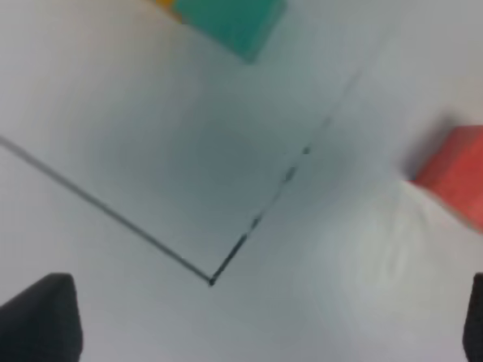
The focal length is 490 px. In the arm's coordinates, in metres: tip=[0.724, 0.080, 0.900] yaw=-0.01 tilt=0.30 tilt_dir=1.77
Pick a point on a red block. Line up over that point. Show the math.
Red block: at (473, 173)
Spot straight below the gripper: (286, 193)
Error right in the image ~ 0.088 m
Error up in the image ~ 0.015 m
Image right, in the arm's axes = (cos(yaw), sin(yaw)) = (cos(-0.01), sin(-0.01)) = (1.000, -0.010)
Image up, in the arm's axes = (-sin(yaw), cos(yaw)) = (0.010, 1.000)
Move = error right * image right + error up * image up = 0.088 * (1.000, -0.010) + 0.015 * (0.010, 1.000) = (0.088, 0.014) m
Goal = tip + move = (0.724, 0.080) + (0.088, 0.014) = (0.812, 0.094) m
Distance to move = sqrt(0.088**2 + 0.014**2) = 0.089 m
Lined up before the move (within 0.02 m)? 0.089 >= 0.02, so no
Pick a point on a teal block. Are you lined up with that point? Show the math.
Teal block: at (235, 6)
Spot straight below the gripper: (286, 193)
Error right in the image ~ -0.024 m
Error up in the image ~ 0.095 m
Image right, in the arm's axes = (cos(yaw), sin(yaw)) = (cos(-0.01), sin(-0.01)) = (1.000, -0.010)
Image up, in the arm's axes = (-sin(yaw), cos(yaw)) = (0.010, 1.000)
Move = error right * image right + error up * image up = -0.024 * (1.000, -0.010) + 0.095 * (0.010, 1.000) = (-0.023, 0.095) m
Goal = tip + move = (0.724, 0.080) + (-0.023, 0.095) = (0.701, 0.175) m
Distance to move = sqrt((-0.023)**2 + 0.095**2) = 0.098 m
Lined up (within 0.02 m)? 0.098 >= 0.02, so no
